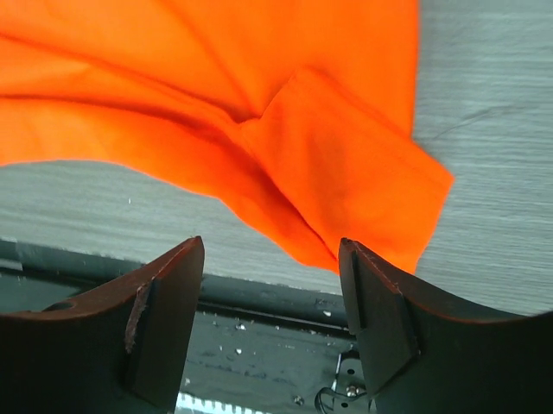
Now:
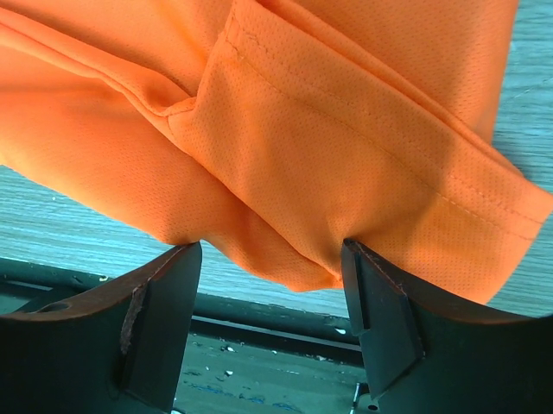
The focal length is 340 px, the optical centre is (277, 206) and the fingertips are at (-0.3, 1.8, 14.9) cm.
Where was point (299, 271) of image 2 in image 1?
[312, 248]
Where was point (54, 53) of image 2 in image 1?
[174, 99]
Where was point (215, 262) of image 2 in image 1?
[241, 250]
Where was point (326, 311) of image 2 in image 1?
[318, 289]
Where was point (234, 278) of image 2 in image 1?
[254, 262]
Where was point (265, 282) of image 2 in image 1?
[277, 264]
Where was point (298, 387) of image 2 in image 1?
[293, 362]
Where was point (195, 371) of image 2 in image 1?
[210, 352]
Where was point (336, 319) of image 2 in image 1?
[324, 303]
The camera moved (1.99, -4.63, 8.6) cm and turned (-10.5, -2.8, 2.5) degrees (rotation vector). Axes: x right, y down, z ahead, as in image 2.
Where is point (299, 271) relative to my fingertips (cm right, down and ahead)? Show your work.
Same point in image 1: (312, 248)
Lens distortion: small
With the camera's turn undone = (312, 248) rotated by (10.5, 2.8, -2.5) degrees = (329, 184)
Disparity in y = 184 − 271 = -87 px
Pixels from centre = 184 − 206 = -22 px
Depth = (focal length × move down − pixels from centre × move ahead) / disparity = (340 × (-4.63) − (-22) × 8.6) / (-87) = (-1574.2 − (-189.2)) / (-87) = -1385 / (-87) = 15.9 cm
Right of the camera = (x − centre x) × depth / focal length = (299 − 277) × 15.9 / 340 = 1.0 cm
Down from the camera = (y − centre y) × depth / focal length = (271 − 206) × 15.9 / 340 = 3.0 cm
From the fingertips = (right, down, depth) − fingertips = (1.0, 3.0, 15.9) − (-0.3, 1.8, 14.9) = (1.3, 1.2, 1.0) cm
Would closing now pinch that exact spot? maybe
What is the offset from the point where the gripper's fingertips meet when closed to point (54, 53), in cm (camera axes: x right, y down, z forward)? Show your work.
Same point in image 1: (174, 99)
Lens distortion: small
With the camera's turn undone = (174, 99) rotated by (10.5, 2.8, -2.5) degrees = (178, 32)
Disparity in x = 178 − 54 = 124 px
Pixels from centre = 178 − 277 = -99 px
Depth = (focal length × move right − pixels from centre × move ahead) / disparity = (340 × 1.99 − (-99) × 8.6) / 124 = (676.6 − (-851.4)) / 124 = 1528 / 124 = 12.3 cm
Right of the camera = (x − centre x) × depth / focal length = (54 − 277) × 12.3 / 340 = -8.1 cm
Down from the camera = (y − centre y) × depth / focal length = (53 − 206) × 12.3 / 340 = -5.5 cm
From the fingertips = (right, down, depth) − fingertips = (-8.1, -5.5, 12.3) − (-0.3, 1.8, 14.9) = (-7.8, -7.3, -2.6) cm
Would closing now pinch that exact spot? no
